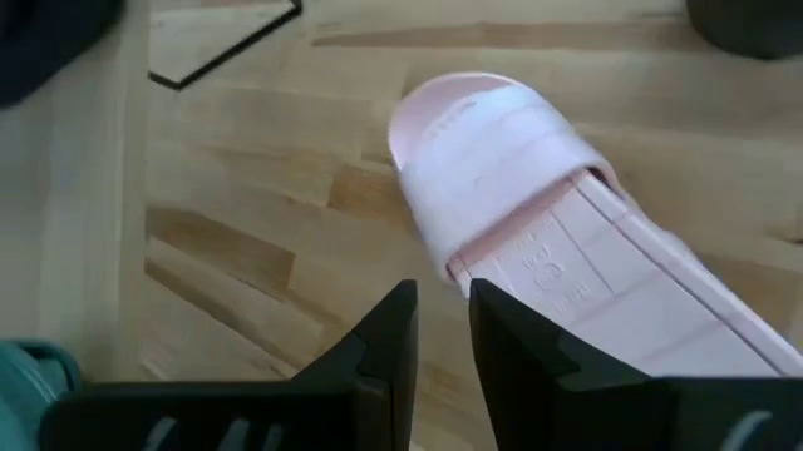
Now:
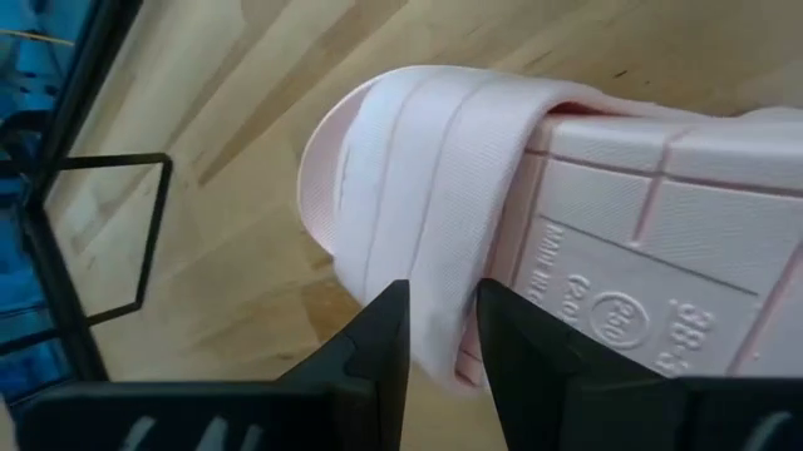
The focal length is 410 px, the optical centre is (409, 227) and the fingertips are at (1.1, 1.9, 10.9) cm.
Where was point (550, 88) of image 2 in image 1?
[594, 156]
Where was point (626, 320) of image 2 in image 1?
[553, 276]
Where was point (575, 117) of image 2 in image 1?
[597, 177]
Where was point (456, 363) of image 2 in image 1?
[448, 261]
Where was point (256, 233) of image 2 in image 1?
[334, 106]
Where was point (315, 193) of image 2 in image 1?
[410, 120]
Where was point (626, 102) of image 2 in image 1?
[622, 190]
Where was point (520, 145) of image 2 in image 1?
[563, 175]
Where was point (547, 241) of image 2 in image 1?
[545, 224]
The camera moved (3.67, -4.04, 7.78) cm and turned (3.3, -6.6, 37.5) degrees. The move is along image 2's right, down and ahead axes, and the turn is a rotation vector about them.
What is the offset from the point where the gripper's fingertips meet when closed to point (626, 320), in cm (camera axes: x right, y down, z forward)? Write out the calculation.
In image 1: (553, 276)
Lens distortion: small
Without the rotation = (553, 276) rotated by (-3.3, 6.6, -37.5) degrees = (613, 183)
Parallax in y = 183 - 320 = -137 px
Pixels from centre = 183 - 227 = -44 px
Depth = (focal length * move down - pixels from centre * move ahead) / parallax = (410 * (-4.04) - (-44) * 7.78) / (-137) = (-1656.4 - (-342.32)) / (-137) = -1314.08 / (-137) = 9.6 cm
Right of the camera = (x - centre x) * depth / focal length = (626 - 409) * 9.6 / 410 = 5.1 cm
Down from the camera = (y - centre y) * depth / focal length = (320 - 227) * 9.6 / 410 = 2.2 cm
From the fingertips = (right, down, depth) - fingertips = (5.1, 2.2, 9.6) - (1.1, 1.9, 10.9) = (4.0, 0.3, -1.3) cm
Between the fingers? maybe
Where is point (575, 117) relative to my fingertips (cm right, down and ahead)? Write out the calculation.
In image 1: (597, 177)
Lens distortion: small
Without the rotation = (597, 177) rotated by (-3.3, 6.6, -37.5) degrees = (585, 74)
Parallax in y = 74 - 117 = -43 px
Pixels from centre = 74 - 227 = -153 px
Depth = (focal length * move down - pixels from centre * move ahead) / parallax = (410 * (-4.04) - (-153) * 7.78) / (-43) = (-1656.4 - (-1190.34)) / (-43) = -466.06 / (-43) = 10.8 cm
Right of the camera = (x - centre x) * depth / focal length = (575 - 409) * 10.8 / 410 = 4.4 cm
Down from the camera = (y - centre y) * depth / focal length = (117 - 227) * 10.8 / 410 = -2.9 cm
From the fingertips = (right, down, depth) - fingertips = (4.4, -2.9, 10.8) - (1.1, 1.9, 10.9) = (3.3, -4.8, -0.1) cm
Between the fingers? no
